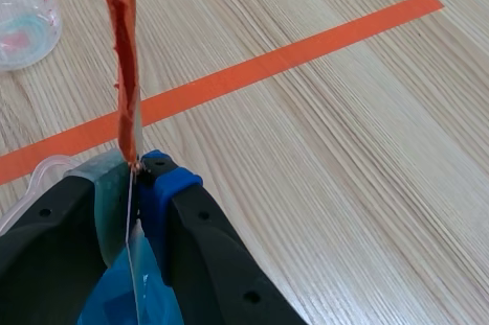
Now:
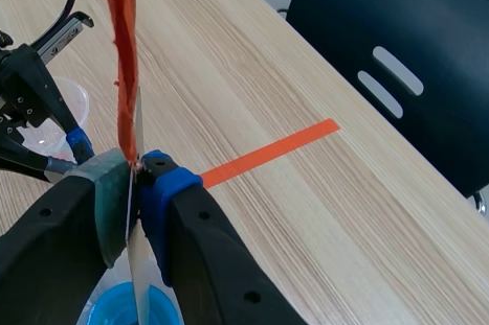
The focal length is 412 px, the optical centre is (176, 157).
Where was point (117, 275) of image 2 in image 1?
hidden
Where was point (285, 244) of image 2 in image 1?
[370, 171]
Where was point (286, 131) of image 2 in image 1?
[362, 8]
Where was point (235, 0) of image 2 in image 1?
out of view
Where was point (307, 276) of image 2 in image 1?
[410, 223]
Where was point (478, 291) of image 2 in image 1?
out of view
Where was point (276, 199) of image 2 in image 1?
[353, 103]
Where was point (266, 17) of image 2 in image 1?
out of view
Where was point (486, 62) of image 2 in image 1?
out of view
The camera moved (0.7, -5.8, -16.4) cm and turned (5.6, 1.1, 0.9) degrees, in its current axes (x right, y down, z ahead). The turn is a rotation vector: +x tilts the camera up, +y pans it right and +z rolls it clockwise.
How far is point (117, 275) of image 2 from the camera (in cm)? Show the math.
Same point in image 1: hidden, so can't triangulate
Estimated depth ≈ 40.4 cm
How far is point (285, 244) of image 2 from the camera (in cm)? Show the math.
Same point in image 1: (370, 171)
Lens distortion: small
With the camera's turn undone = (370, 171) rotated by (-5.6, -1.1, -0.9) degrees = (362, 208)
Parallax in x = 362 − 285 = 77 px
Pixels from centre = 362 − 176 = 186 px
Depth = (focal length × move right − pixels from centre × move ahead) / parallax = (412 × 0.7 − 186 × (-16.4)) / 77 = (288.4 − (-3050.4)) / 77 = 3338.8 / 77 = 43.4 cm
